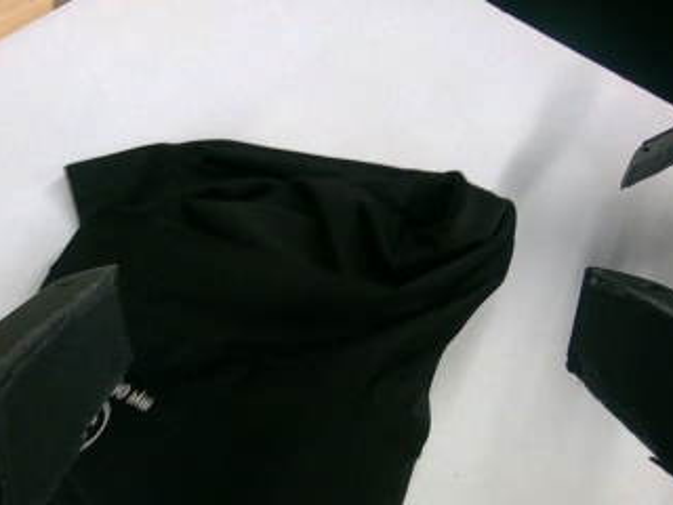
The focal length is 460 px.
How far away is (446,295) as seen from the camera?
0.262 meters

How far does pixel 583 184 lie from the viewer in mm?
356

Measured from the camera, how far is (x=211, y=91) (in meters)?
0.310

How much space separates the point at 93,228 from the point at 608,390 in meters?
0.230

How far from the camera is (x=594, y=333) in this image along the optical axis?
89mm

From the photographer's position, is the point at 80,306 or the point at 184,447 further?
the point at 184,447

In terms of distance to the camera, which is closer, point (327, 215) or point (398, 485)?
point (398, 485)

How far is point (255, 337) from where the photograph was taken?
0.230 metres

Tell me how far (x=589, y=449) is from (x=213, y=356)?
21.5 cm

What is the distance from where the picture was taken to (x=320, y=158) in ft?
0.989

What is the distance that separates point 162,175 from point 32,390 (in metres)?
0.227

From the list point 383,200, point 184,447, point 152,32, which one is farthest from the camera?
point 152,32

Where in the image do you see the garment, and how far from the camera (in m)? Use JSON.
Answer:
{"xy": [282, 274], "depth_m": 0.235}

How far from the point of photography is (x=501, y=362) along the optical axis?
27.3cm

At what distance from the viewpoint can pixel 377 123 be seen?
0.334 m

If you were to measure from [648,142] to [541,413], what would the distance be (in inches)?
6.20

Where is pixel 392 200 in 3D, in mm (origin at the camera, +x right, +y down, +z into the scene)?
(35, -33, 292)

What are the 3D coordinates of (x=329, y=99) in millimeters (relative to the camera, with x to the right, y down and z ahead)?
(-6, -111, 332)
